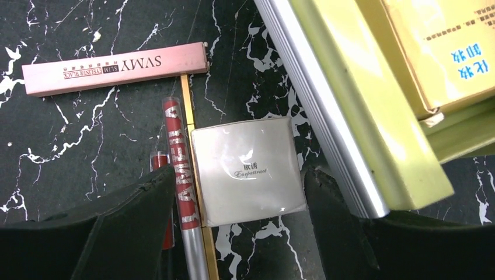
### Tell me if the small white square box at (243, 150) would slide into a 3 cm opening without touching the sides. Yes or no?
No

### Along the viewing direction, how far away is the small white square box at (243, 150) (cm)?
14.2 cm

